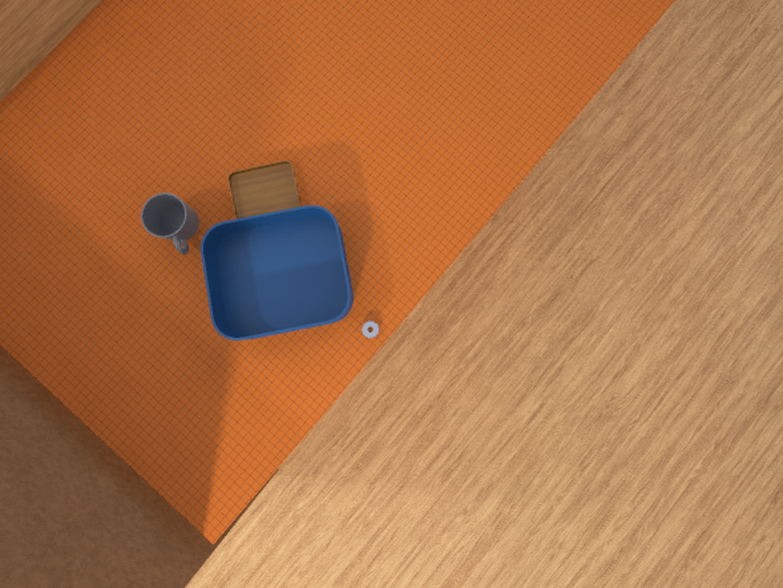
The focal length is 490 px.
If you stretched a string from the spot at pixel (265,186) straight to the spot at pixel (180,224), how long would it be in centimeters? approximately 18.2 cm
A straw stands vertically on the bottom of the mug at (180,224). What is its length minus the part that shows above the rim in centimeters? approximately 6.7 cm
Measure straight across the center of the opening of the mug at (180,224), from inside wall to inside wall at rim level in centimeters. approximately 7.8 cm
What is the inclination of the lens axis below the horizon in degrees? approximately 86°
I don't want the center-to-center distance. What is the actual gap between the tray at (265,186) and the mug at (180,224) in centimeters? approximately 7.4 cm
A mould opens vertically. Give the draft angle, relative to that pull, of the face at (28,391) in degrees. approximately 0°
